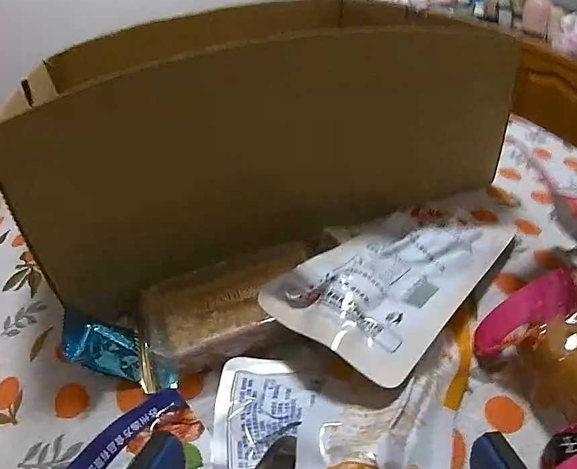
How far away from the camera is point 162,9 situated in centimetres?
173.6

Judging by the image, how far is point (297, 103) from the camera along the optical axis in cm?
18.7

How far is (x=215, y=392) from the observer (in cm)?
17.0

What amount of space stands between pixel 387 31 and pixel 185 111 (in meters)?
0.102

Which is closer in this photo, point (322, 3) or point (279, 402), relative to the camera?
point (279, 402)

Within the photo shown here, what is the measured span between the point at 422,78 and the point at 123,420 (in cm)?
22.0

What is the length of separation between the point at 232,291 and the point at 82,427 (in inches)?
3.76

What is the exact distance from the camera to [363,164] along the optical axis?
9.01 inches

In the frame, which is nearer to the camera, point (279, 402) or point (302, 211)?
point (279, 402)

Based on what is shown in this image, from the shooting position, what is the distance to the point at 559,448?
0.377 ft

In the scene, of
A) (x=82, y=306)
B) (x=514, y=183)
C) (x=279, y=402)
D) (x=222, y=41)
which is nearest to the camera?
(x=279, y=402)

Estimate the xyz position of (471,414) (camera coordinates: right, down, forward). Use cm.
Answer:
(7.7, 7.3, 14.8)

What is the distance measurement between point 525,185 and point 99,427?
1.100ft

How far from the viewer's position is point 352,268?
0.575 feet

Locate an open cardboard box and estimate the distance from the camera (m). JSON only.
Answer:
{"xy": [259, 147], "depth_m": 0.193}

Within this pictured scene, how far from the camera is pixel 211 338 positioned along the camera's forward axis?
17.1cm

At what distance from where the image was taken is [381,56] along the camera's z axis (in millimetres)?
190

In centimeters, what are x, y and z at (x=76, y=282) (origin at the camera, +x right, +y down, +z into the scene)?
(-10.6, 1.9, 18.6)
